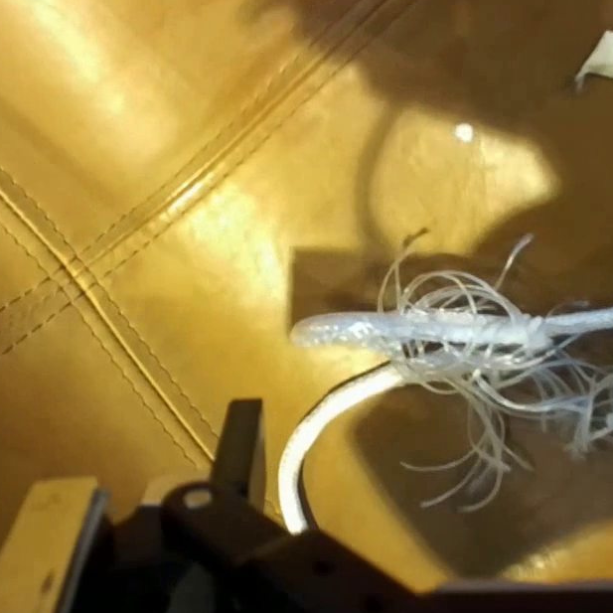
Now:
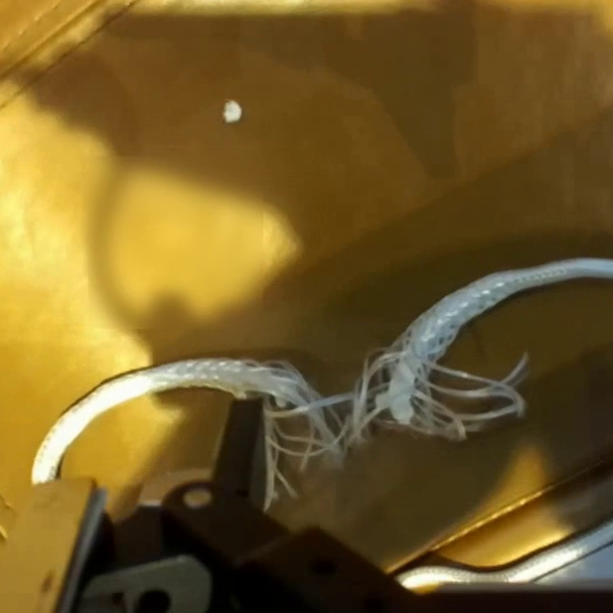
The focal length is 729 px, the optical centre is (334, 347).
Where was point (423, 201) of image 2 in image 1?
out of view
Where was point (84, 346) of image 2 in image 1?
[326, 359]
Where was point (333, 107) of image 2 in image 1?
[562, 127]
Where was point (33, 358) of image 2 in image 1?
[282, 371]
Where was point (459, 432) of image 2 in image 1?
out of view
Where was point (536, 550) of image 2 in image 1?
out of view
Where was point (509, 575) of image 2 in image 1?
out of view
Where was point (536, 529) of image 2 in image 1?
out of view
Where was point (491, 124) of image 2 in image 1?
out of view
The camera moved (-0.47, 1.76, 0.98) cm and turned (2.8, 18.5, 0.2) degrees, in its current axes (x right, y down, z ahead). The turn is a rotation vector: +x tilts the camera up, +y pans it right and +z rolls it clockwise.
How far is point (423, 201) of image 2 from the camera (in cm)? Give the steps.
Match in image 1: out of view, so can't triangulate
Depth by eye ≈ 22.6 cm
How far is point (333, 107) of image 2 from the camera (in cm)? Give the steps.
Match in image 1: (562, 127)
Lens distortion: small
With the camera's turn undone = (562, 127) rotated by (-2.8, -18.5, -0.2) degrees = (318, 174)
Disparity in y = 174 − 107 = 67 px
Pixels from centre = 174 − 347 = -173 px
Depth = (focal length × move down − pixels from centre × move ahead) / disparity = (729 × 1.76 − (-173) × 0.98) / 67 = (1283.04 − (-169.54)) / 67 = 1452.58 / 67 = 21.7 cm
